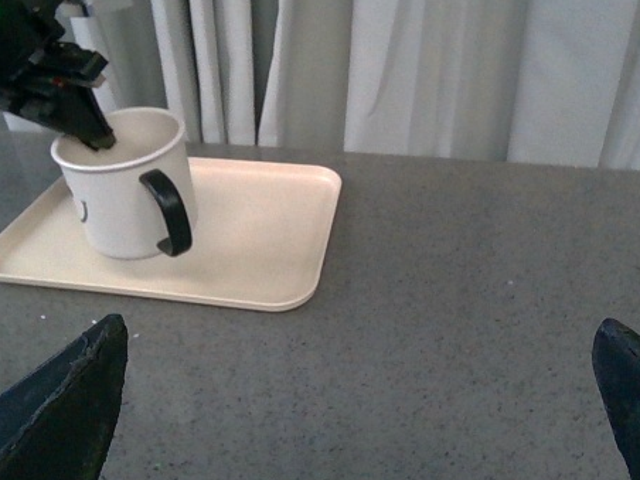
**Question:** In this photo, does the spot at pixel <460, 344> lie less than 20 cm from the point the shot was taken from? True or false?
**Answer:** False

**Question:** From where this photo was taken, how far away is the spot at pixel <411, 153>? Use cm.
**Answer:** 66.5 cm

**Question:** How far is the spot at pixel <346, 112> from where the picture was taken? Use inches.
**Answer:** 25.6 in

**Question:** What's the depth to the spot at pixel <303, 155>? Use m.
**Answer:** 0.677 m

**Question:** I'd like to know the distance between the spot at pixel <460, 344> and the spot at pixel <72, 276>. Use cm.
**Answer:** 32.9 cm

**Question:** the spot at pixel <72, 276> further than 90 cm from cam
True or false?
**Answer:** False

